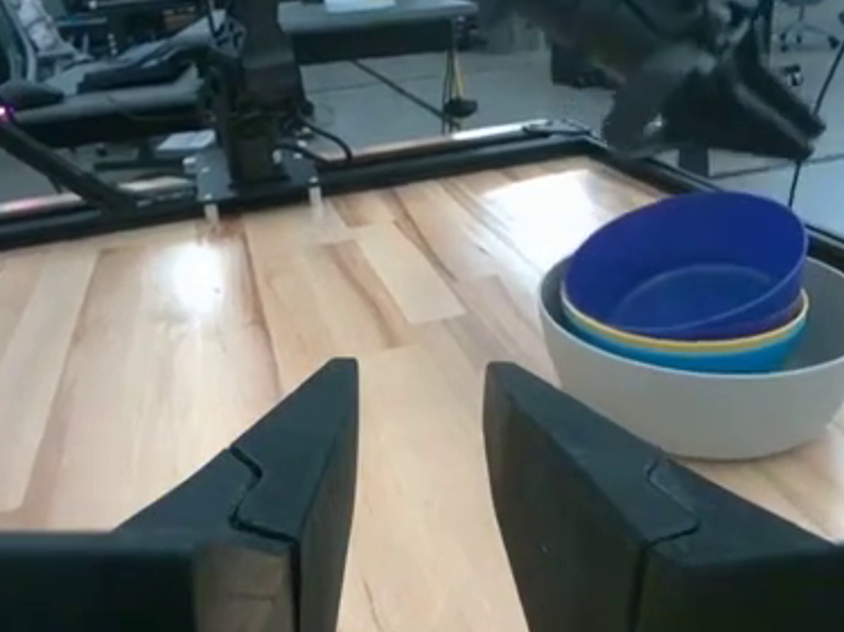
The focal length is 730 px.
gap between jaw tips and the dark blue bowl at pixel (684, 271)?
Roughly 361 millimeters.

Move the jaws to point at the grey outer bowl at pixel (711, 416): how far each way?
Translate 143 millimeters right and 122 millimeters down.

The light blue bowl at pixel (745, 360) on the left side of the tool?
no

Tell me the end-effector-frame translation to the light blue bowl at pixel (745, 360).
You'd move 164 millimeters right, 104 millimeters down and 202 millimeters forward.

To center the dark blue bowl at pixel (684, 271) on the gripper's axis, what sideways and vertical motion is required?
To line the gripper up with the dark blue bowl at pixel (684, 271) in its own frame, it should move 175 millimeters right and 99 millimeters down.

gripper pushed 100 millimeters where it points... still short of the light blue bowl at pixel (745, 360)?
yes

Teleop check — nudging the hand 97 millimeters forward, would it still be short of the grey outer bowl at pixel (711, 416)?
yes

